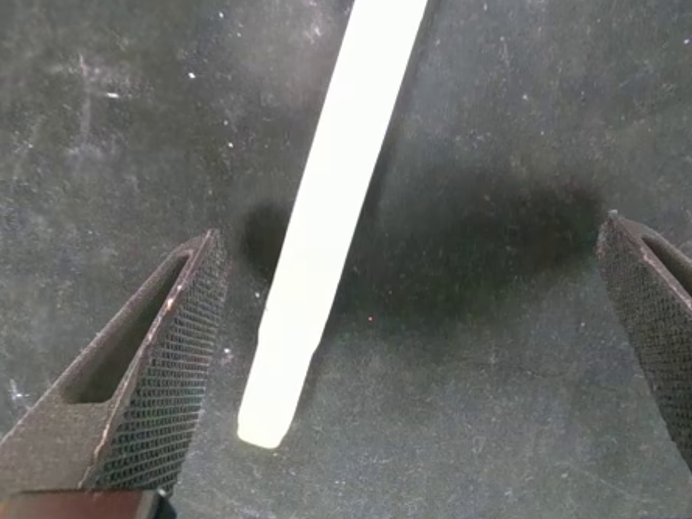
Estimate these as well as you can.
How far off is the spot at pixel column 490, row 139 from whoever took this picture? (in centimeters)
I'd say 13.0cm.
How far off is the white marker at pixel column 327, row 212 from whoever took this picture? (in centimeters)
I'd say 12.7cm.
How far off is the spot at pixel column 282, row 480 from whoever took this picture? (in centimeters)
I'd say 15.1cm.
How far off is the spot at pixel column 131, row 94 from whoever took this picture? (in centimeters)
I'd say 13.4cm.
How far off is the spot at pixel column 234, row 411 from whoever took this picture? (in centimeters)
I'd say 14.8cm.
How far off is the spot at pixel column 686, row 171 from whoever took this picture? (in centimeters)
I'd say 12.8cm.
